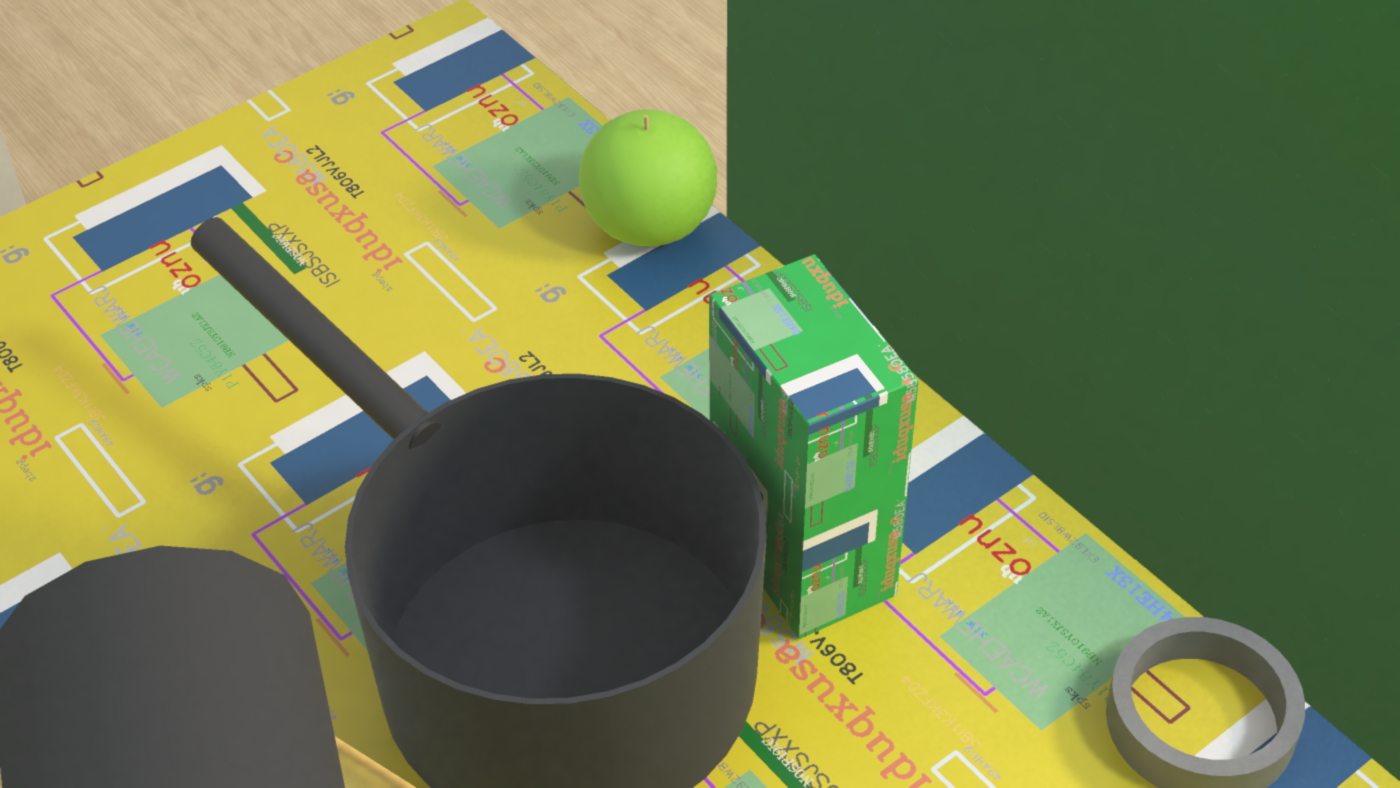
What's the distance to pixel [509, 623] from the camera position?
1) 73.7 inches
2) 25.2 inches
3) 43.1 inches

3

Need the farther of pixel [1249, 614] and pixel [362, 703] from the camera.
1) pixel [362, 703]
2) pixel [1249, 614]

2

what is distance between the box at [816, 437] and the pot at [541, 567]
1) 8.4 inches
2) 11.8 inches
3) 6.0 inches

1

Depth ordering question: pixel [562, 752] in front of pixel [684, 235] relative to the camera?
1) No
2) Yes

2

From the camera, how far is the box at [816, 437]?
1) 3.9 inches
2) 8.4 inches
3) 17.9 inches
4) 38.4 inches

4

